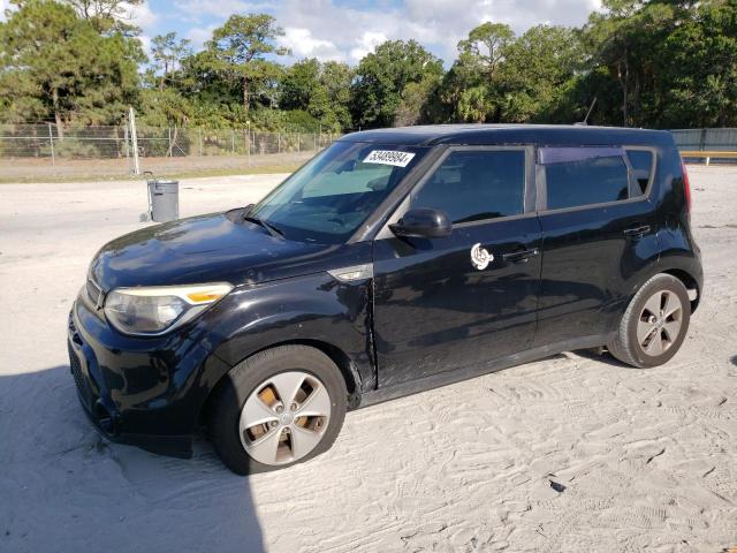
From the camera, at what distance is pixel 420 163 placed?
361cm

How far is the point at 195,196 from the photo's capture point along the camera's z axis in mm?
16516

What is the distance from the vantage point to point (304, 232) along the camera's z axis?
11.8 ft

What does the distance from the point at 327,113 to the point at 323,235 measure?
68187 millimetres

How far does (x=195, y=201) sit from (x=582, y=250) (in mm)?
12744

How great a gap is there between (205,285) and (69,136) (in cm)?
2944

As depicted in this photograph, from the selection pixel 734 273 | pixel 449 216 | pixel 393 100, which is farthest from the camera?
pixel 393 100

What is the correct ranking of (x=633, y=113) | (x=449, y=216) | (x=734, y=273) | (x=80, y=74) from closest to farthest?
1. (x=449, y=216)
2. (x=734, y=273)
3. (x=80, y=74)
4. (x=633, y=113)

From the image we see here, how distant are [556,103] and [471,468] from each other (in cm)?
5465

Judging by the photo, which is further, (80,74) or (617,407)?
(80,74)

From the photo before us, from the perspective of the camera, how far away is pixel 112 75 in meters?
35.9

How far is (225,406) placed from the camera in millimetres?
3018

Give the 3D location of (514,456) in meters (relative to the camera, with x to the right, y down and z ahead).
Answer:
(0.83, 1.03, 3.44)

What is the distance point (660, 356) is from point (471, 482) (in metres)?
2.31

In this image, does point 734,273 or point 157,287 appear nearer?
point 157,287

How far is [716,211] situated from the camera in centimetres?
1319

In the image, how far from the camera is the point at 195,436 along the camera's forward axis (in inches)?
124

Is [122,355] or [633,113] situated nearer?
[122,355]

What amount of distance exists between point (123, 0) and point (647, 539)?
53.4m

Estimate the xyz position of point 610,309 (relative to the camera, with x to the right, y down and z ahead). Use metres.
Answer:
(1.74, 0.24, 4.34)

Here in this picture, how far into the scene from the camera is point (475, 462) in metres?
3.39

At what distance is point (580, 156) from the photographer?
4203mm

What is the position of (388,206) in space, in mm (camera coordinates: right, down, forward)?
(116, -402, 3484)
